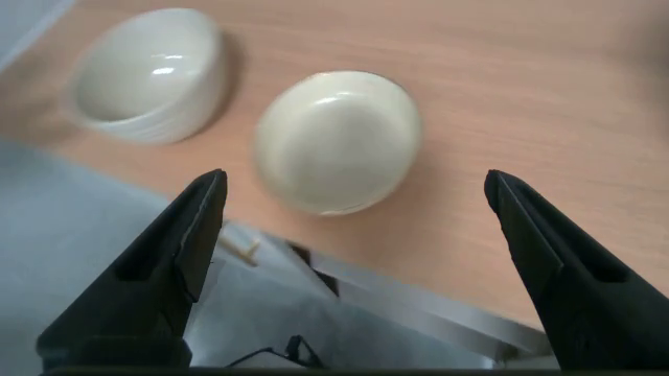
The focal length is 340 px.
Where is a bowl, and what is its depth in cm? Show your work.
Position in the image: (340, 130)
Edges: (255, 143), (420, 143)
Size in the image = 420 − 255 = 165 px
Physical size ≈ 13.8 cm
Depth = focal length × physical size / size in the image = 340 × 13.8 / 165 = 28.4 cm
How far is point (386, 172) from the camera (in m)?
0.28
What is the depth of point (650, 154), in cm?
24.4
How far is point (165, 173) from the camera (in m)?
0.33
